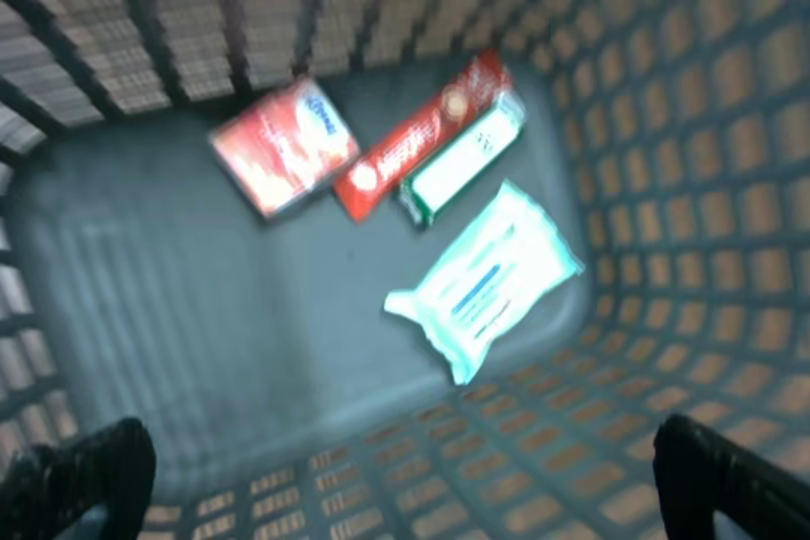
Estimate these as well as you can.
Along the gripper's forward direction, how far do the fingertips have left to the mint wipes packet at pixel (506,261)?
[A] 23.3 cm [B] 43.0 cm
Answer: [A]
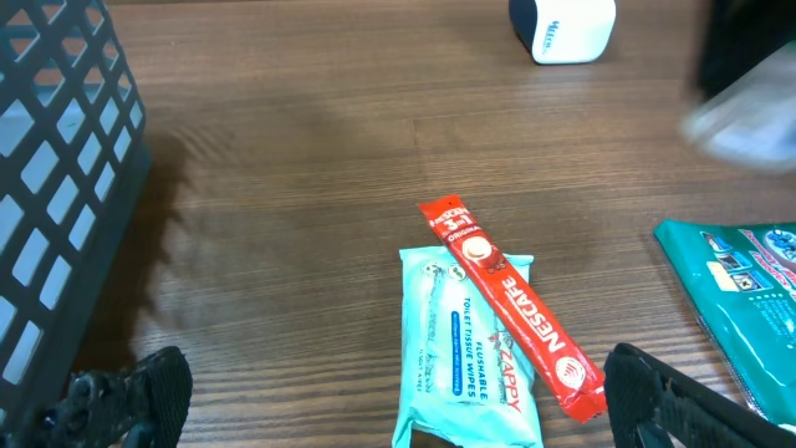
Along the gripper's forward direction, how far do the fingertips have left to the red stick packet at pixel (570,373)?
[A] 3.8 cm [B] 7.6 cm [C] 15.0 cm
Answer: [B]
